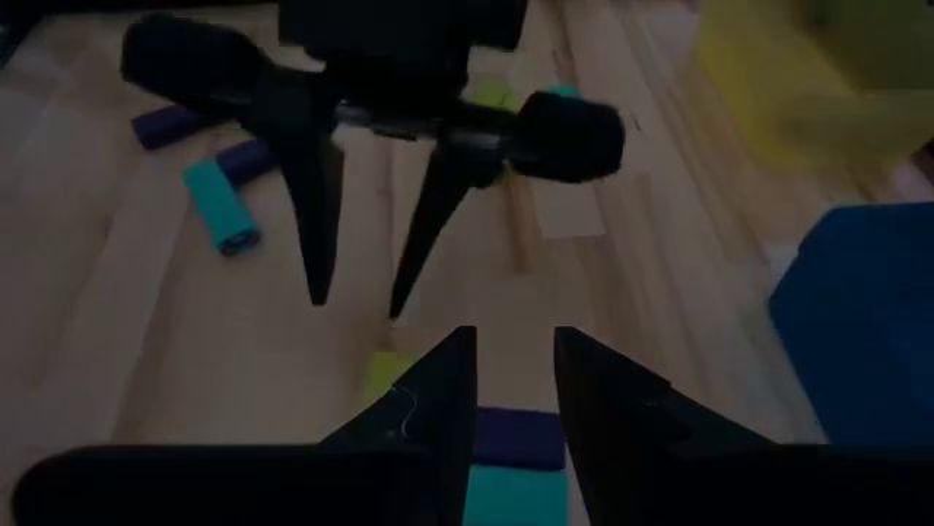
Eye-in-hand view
If I wanted my jaws lined up with the purple bar seen at (x=167, y=124), how far would I slide sideways? Tell me briefly.
About 232 mm left, I think.
Distance and direction, both horizontal and vertical, from the gripper's aim to the purple block seen at (x=520, y=436)? Answer in a sentence.
The offset is 12 mm right and 96 mm down.
how far ahead along the gripper direction is the purple block seen at (x=520, y=436)
Answer in a sentence.
The purple block seen at (x=520, y=436) is 83 mm ahead.
